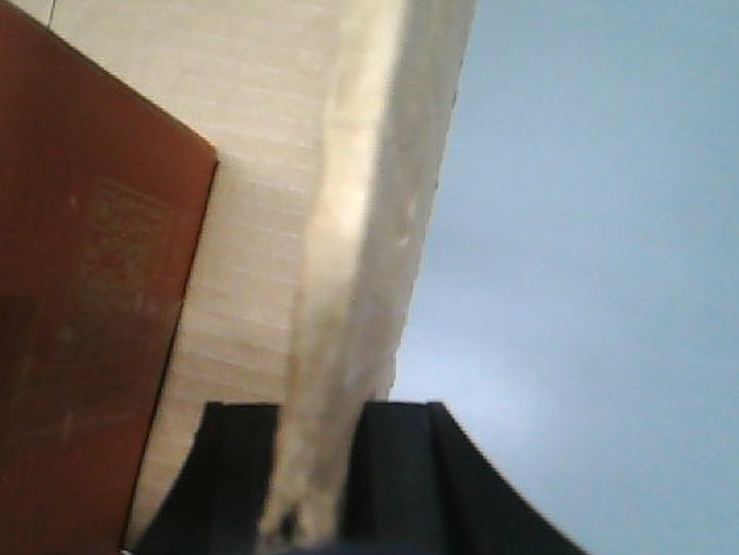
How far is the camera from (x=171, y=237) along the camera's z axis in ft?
0.80

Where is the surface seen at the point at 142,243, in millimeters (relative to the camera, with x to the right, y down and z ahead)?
(-70, -10, 228)

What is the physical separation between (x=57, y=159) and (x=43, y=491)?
3.59 inches

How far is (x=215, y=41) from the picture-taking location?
27.4cm

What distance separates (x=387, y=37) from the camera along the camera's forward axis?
3.52 inches

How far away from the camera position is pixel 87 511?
232 mm

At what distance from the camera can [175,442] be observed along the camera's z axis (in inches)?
10.38

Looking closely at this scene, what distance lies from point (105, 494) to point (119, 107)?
123mm

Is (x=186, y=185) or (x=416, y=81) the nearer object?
(x=416, y=81)

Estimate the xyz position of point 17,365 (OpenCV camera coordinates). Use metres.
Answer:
(-0.085, 0.021, 0.180)

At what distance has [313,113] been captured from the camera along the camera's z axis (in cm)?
26.9

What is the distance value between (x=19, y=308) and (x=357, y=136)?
121 mm

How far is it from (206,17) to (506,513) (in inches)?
9.36

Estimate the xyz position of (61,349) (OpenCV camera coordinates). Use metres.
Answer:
(-0.082, 0.019, 0.197)

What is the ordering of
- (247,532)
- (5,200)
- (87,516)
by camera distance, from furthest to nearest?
1. (87,516)
2. (5,200)
3. (247,532)

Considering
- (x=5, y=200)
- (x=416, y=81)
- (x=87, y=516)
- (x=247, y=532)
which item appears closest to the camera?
(x=247, y=532)

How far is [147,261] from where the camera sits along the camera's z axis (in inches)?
9.18

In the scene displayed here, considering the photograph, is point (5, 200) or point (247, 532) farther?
point (5, 200)

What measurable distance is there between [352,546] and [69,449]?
15.2 centimetres

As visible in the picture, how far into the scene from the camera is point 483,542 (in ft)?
0.26

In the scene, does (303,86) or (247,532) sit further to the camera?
(303,86)

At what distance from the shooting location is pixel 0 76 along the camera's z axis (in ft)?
0.52

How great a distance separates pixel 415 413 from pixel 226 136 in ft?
0.61
